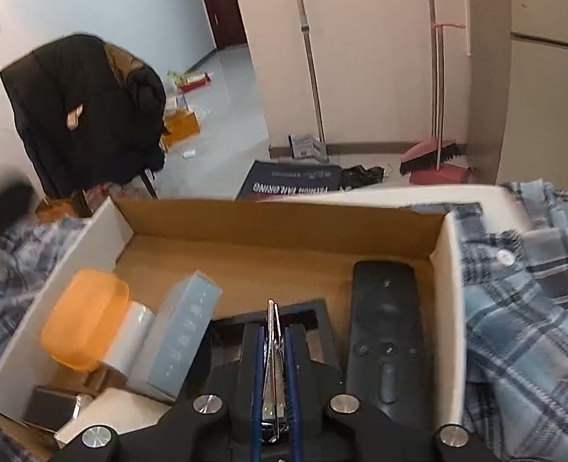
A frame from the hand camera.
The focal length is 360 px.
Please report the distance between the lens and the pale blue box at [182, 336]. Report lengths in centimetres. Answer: 16.3
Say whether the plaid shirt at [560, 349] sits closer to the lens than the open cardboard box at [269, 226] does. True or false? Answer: True
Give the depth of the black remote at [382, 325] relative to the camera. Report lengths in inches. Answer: 6.5
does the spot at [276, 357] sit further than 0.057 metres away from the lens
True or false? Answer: True
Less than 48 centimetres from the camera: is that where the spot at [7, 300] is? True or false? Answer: True
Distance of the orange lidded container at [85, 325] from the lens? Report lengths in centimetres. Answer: 17.1
